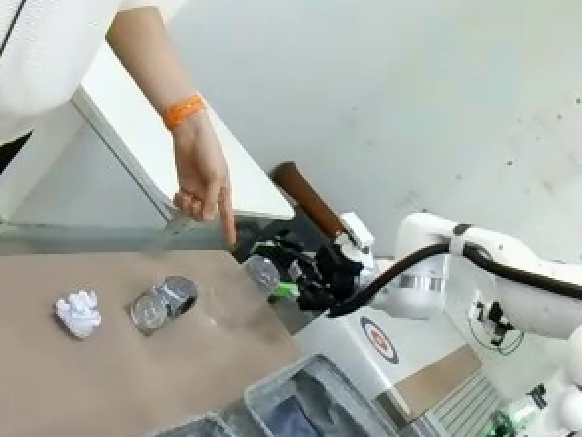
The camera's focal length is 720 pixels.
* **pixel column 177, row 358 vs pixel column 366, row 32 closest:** Pixel column 177, row 358
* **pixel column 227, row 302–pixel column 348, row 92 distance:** 2.5 m
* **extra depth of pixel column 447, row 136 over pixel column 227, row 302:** 2.4 m
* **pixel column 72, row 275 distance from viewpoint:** 0.9 m
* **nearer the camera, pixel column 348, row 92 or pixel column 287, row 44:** Pixel column 287, row 44
